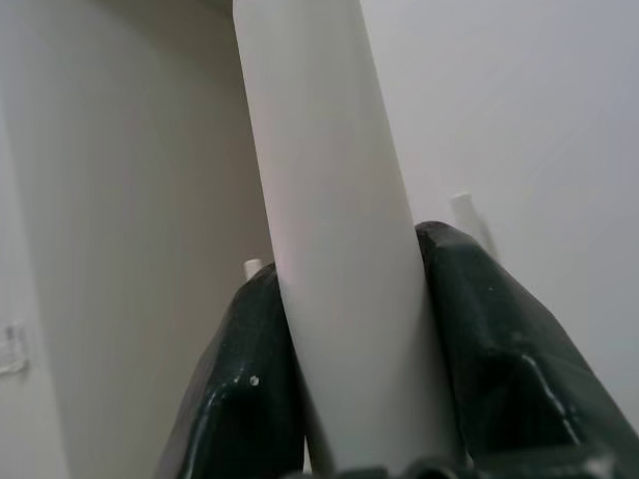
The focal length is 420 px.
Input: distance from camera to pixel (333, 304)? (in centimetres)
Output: about 6.8 centimetres
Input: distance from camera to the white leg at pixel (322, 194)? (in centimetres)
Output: about 7.0 centimetres
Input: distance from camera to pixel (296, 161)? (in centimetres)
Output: about 7.3 centimetres
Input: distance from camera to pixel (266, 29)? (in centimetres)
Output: about 7.5 centimetres
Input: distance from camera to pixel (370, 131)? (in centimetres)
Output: about 7.3 centimetres
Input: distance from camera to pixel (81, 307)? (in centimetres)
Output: about 79.3 centimetres
